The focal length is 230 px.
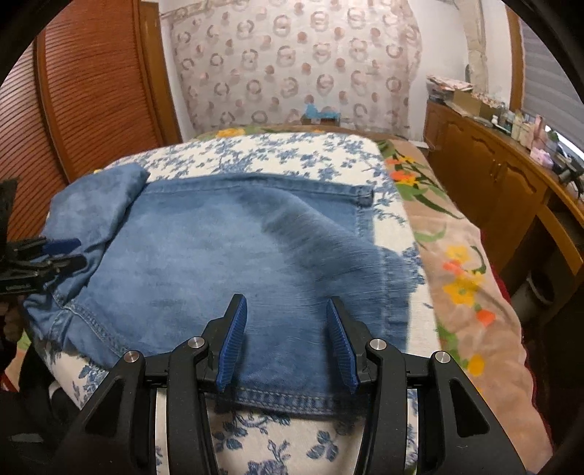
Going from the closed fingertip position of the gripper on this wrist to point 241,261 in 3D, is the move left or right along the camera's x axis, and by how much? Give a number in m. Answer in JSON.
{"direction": "left", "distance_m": 0.037}

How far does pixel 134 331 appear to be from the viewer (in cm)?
13.5

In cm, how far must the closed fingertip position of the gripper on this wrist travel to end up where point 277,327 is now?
2.0

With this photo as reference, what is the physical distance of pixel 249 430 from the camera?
3.69 inches

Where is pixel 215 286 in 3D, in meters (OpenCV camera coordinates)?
(-0.054, 0.034, 0.164)

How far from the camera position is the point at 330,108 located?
1.779 m

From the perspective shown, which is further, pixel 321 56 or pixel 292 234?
pixel 321 56

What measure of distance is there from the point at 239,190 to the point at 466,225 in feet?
2.371

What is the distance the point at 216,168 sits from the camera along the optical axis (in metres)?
0.325

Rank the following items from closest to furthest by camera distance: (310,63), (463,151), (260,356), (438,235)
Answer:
(260,356) → (438,235) → (463,151) → (310,63)

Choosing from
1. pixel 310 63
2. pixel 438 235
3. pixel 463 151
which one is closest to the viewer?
pixel 438 235

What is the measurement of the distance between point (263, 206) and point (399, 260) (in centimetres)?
13.8

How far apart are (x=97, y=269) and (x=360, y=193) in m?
0.299

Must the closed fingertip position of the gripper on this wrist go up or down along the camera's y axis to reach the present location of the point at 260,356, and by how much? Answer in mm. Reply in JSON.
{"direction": "down", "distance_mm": 30}

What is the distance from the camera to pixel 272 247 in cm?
18.6

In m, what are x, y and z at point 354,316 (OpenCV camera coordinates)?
(0.038, 0.041, 0.117)

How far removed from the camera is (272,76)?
1.639 metres

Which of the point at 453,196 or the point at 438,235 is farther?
the point at 453,196

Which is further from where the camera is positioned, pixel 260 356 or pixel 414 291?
pixel 414 291

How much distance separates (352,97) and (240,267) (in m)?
2.083

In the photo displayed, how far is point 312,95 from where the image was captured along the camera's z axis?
1.728 m

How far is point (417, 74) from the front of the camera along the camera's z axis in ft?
4.409

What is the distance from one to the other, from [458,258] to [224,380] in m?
0.633

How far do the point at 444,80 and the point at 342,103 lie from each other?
986 millimetres

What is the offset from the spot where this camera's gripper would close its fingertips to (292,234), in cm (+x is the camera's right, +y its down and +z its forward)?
(0.4, -4.3, 4.9)

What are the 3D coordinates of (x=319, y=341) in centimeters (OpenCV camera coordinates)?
(2.0, 6.0, 12.6)

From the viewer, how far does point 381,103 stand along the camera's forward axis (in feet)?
5.280
